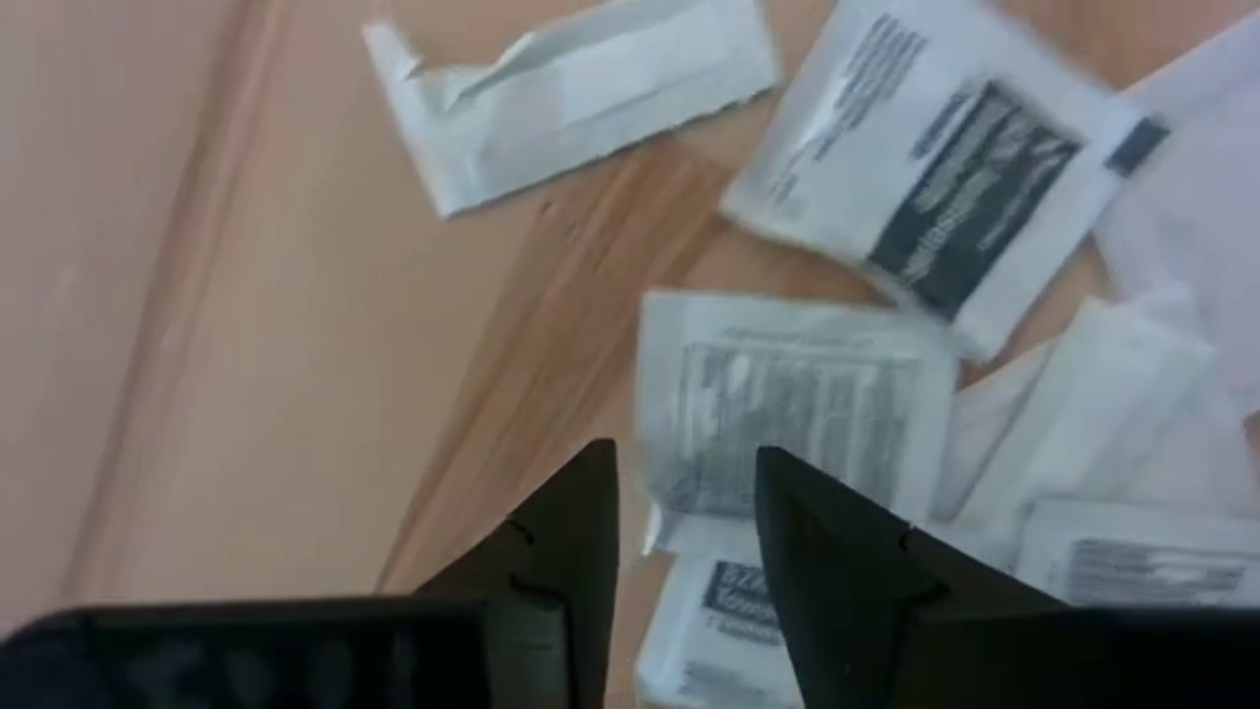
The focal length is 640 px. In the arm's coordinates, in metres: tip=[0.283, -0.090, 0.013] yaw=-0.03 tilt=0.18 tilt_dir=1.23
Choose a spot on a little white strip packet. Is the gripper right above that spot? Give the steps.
Little white strip packet: at (1127, 365)
Spot straight below the gripper: (688, 456)
Error right in the image ≈ 0.077 m
Error up in the image ≈ 0.017 m
Image right, in the arm's axes = (cos(yaw), sin(yaw)) = (cos(-0.03), sin(-0.03)) = (1.000, -0.030)
Image up, in the arm's axes = (-sin(yaw), cos(yaw)) = (0.030, 1.000)
Move = error right * image right + error up * image up = 0.077 * (1.000, -0.030) + 0.017 * (0.030, 1.000) = (0.078, 0.015) m
New position = tip + move = (0.283, -0.090) + (0.078, 0.015) = (0.361, -0.075) m
Distance to move = sqrt(0.078^2 + 0.015^2) = 0.079 m
Lined up (within 0.02 m)? 0.079 >= 0.02, so no
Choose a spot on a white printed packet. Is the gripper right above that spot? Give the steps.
White printed packet: at (951, 154)
Spot straight below the gripper: (688, 456)
Error right in the image ≈ 0.041 m
Error up in the image ≈ 0.053 m
Image right, in the arm's axes = (cos(yaw), sin(yaw)) = (cos(-0.03), sin(-0.03)) = (1.000, -0.030)
Image up, in the arm's axes = (-sin(yaw), cos(yaw)) = (0.030, 1.000)
Move = error right * image right + error up * image up = 0.041 * (1.000, -0.030) + 0.053 * (0.030, 1.000) = (0.043, 0.052) m
New position = tip + move = (0.283, -0.090) + (0.043, 0.052) = (0.326, -0.038) m
Distance to move = sqrt(0.043^2 + 0.052^2) = 0.067 m
Lined up (within 0.02 m)? 0.067 >= 0.02, so no
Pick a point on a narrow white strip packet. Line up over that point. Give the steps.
Narrow white strip packet: at (715, 662)
Spot straight below the gripper: (688, 456)
Error right in the image ≈ 0.006 m
Error up in the image ≈ -0.044 m
Image right, in the arm's axes = (cos(yaw), sin(yaw)) = (cos(-0.03), sin(-0.03)) = (1.000, -0.030)
Image up, in the arm's axes = (-sin(yaw), cos(yaw)) = (0.030, 1.000)
Move = error right * image right + error up * image up = 0.006 * (1.000, -0.030) + (-0.044) * (0.030, 1.000) = (0.005, -0.044) m
New position = tip + move = (0.283, -0.090) + (0.005, -0.044) = (0.288, -0.134) m
Distance to move = sqrt(0.005^2 + (-0.044)^2) = 0.044 m
Lined up to begin with (within 0.02 m)? 0.044 >= 0.02, so no
